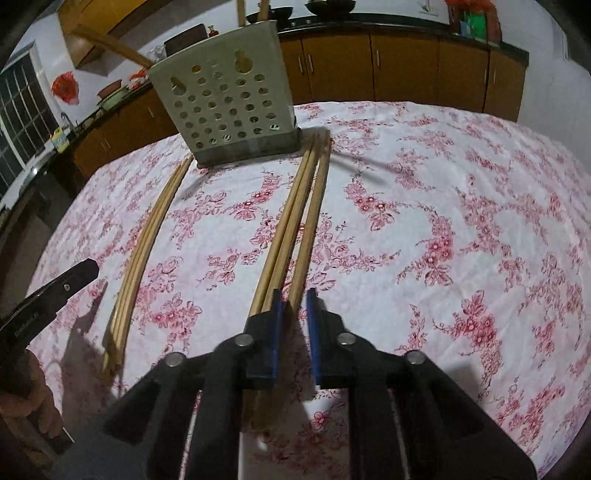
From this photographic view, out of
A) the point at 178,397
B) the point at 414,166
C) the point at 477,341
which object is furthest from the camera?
the point at 414,166

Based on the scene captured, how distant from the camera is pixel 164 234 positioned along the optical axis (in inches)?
7.71

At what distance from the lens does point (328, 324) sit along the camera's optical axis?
0.298 feet

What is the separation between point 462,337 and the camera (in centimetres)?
9.5

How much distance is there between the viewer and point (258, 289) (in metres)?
0.140

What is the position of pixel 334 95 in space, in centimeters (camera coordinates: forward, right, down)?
(114.5, 24.0, -87.4)

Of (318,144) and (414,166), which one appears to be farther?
(318,144)

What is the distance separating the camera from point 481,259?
0.119 meters

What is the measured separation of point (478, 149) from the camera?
0.193 meters

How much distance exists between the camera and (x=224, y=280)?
15.2 centimetres

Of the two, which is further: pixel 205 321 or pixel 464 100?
pixel 464 100

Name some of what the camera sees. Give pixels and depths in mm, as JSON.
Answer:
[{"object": "pale green perforated holder", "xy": [229, 99], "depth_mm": 185}]

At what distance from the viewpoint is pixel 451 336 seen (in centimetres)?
9.8

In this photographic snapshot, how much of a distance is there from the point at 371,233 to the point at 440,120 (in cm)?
24.4

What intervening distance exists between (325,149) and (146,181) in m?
0.260

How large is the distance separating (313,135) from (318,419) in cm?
26.7

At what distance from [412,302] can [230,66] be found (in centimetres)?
23.4

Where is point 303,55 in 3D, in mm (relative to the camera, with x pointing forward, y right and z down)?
(957, 50, -1033)
